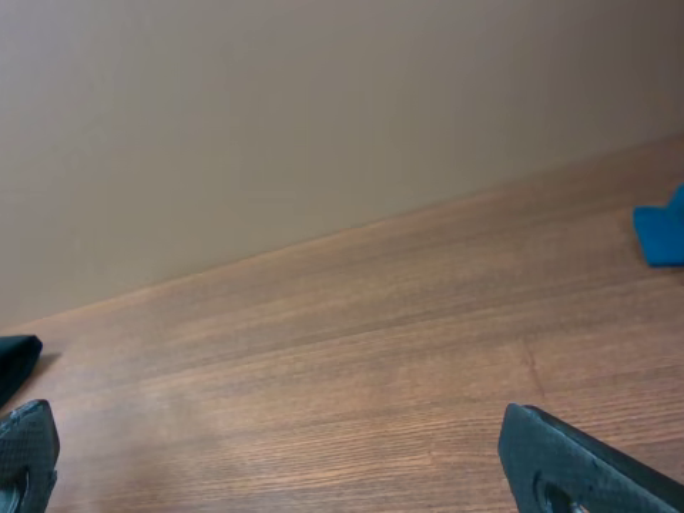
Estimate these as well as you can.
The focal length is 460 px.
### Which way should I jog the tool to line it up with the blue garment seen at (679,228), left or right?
Should be right.

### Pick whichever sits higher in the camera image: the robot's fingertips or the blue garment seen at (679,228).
In the camera image, the blue garment seen at (679,228) appears higher than the robot's fingertips.

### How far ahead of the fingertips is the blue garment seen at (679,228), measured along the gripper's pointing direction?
Approximately 27.7 centimetres.

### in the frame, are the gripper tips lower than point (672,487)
No.

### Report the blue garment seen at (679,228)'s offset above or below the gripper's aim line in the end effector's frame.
It's 6.3 centimetres down in the gripper's frame.

